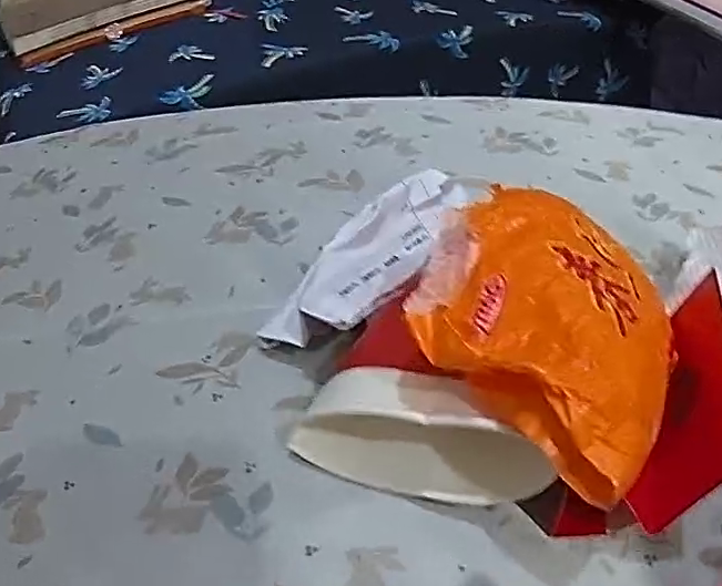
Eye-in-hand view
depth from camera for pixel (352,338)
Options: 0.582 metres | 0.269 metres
0.269 metres
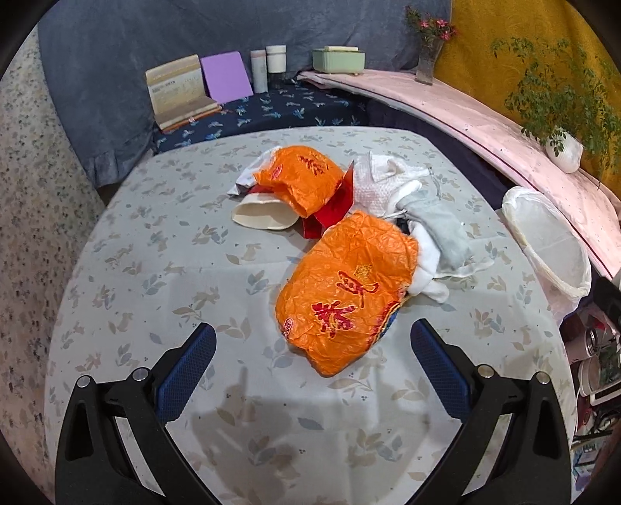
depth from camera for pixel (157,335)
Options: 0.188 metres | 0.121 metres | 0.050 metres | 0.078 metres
0.188 metres
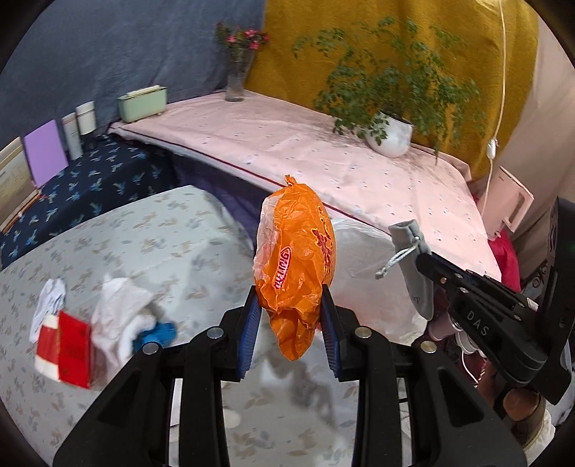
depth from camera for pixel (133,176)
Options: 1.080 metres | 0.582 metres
0.582 metres
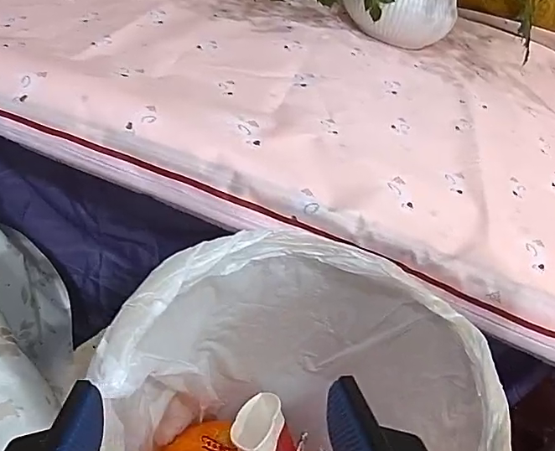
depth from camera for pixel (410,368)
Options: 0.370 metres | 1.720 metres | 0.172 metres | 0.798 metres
0.370 metres
